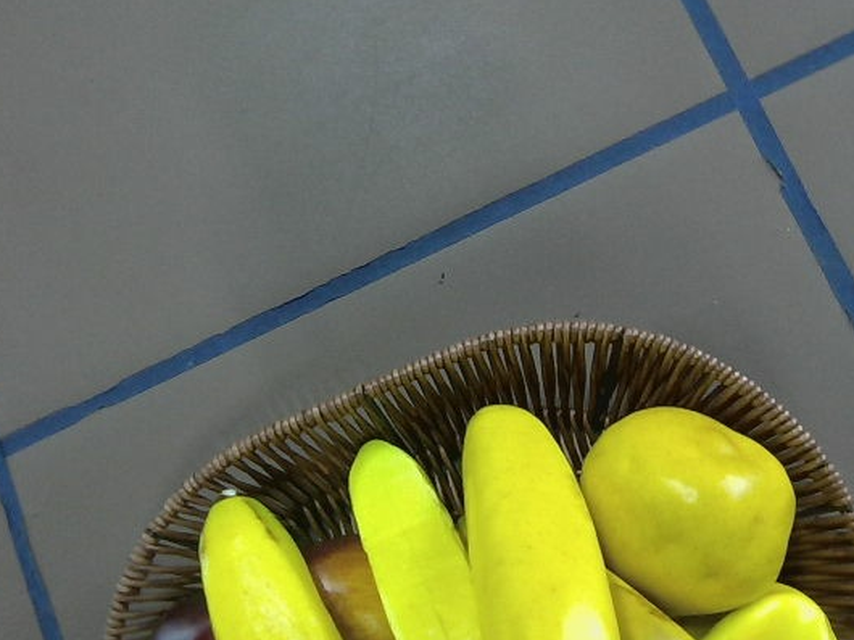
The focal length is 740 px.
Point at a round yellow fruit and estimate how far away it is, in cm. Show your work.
Location: (690, 500)
Endpoints: (642, 591), (728, 429)
Size in pixels = √((728 - 642)² + (591 - 429)²) = 183 px
Real size ≈ 6.7 cm
Depth = focal length × real size / size in pixels = 740 × 6.7 / 183 = 27.1 cm
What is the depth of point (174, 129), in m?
0.374
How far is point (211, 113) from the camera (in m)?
0.372
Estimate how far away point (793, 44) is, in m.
0.336
